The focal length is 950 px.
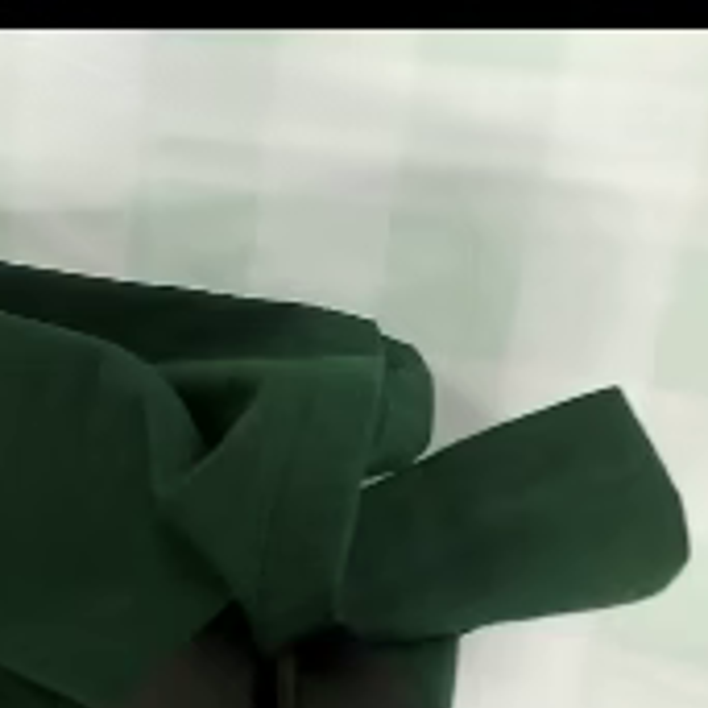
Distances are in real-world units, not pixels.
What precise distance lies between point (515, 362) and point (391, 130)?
2.97 inches

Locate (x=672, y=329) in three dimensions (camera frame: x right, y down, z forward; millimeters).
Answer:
(88, -6, 275)

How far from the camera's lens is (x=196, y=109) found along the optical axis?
0.933ft

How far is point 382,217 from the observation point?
28.2 centimetres

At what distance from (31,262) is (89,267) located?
0.064ft

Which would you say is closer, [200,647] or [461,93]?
[200,647]

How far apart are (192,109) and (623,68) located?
12.0 cm

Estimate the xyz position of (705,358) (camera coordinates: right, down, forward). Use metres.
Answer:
(0.097, 0.002, 0.275)

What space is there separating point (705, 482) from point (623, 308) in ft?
0.182

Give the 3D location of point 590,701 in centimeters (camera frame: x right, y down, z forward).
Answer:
(7.2, 10.7, 29.3)

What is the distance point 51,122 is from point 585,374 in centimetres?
17.7

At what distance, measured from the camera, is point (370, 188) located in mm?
281

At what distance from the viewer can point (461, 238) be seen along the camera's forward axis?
28.0 cm

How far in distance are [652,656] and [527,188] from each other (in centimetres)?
14.3

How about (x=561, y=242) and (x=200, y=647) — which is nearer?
(x=200, y=647)

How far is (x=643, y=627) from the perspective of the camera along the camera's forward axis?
0.288 meters

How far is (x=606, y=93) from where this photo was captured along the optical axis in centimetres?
27.0

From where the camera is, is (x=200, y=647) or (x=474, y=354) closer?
(x=200, y=647)

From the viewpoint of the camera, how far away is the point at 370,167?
11.03 inches

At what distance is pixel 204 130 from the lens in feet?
0.935

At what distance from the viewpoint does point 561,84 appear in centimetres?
27.1
